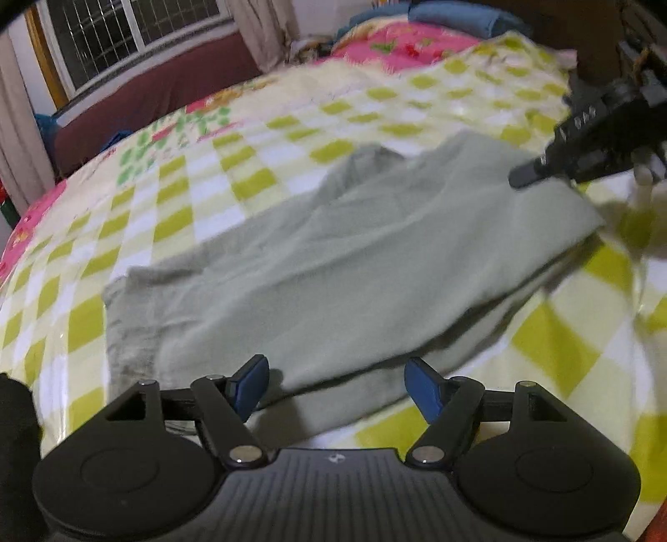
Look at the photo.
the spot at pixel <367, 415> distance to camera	149 mm.
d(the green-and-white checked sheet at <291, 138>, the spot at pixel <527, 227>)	383 mm.
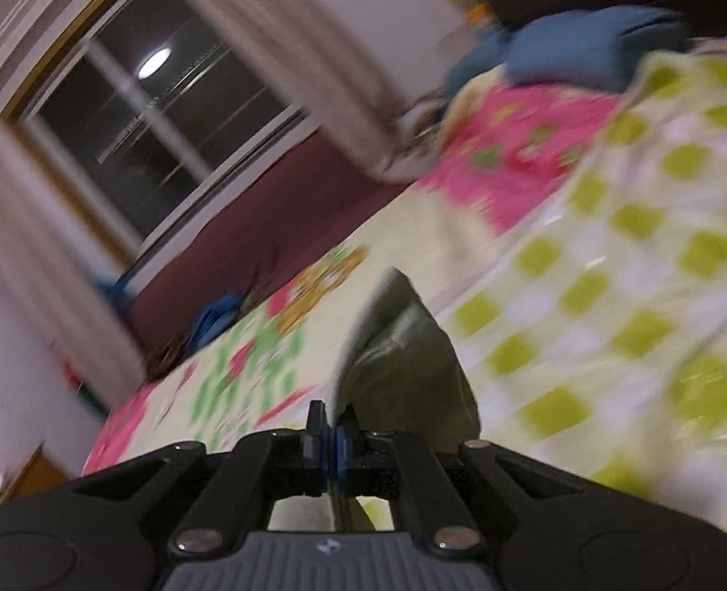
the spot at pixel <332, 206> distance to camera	2125 mm.
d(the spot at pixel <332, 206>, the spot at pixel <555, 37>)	1621 mm.
